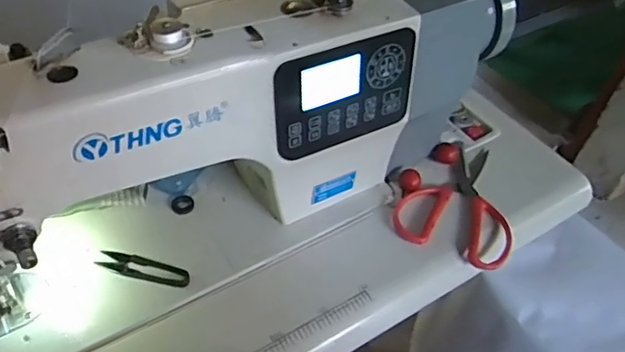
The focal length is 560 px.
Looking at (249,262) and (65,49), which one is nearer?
(65,49)

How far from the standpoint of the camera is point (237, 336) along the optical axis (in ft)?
1.71

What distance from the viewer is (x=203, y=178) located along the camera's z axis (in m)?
0.65

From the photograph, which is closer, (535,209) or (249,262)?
(249,262)

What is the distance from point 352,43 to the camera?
0.49 metres

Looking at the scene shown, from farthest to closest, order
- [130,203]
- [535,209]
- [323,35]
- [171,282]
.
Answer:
[535,209]
[130,203]
[171,282]
[323,35]

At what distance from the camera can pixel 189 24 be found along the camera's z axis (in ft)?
1.55

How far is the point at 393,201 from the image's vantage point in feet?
2.15

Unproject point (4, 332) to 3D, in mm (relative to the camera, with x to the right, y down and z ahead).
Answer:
(-281, 143, 509)

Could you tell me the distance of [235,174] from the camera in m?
0.66

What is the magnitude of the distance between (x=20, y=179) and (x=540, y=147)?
0.61 m

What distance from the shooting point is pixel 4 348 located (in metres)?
0.50

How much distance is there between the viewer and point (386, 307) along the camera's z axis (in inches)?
22.08

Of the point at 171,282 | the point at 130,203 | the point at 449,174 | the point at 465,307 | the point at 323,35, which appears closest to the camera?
the point at 323,35

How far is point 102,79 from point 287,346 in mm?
288

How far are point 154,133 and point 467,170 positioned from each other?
41.3 cm

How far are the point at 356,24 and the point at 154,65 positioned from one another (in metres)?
0.18

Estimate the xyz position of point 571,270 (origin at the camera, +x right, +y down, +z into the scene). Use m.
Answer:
(0.413, 0.151, 0.889)

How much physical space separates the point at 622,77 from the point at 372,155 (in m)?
1.20

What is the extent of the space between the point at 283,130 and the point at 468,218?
262 millimetres

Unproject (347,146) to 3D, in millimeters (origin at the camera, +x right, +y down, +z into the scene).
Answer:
(38, -32, 607)

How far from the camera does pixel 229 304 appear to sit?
1.742ft

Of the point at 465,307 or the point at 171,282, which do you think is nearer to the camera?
the point at 171,282
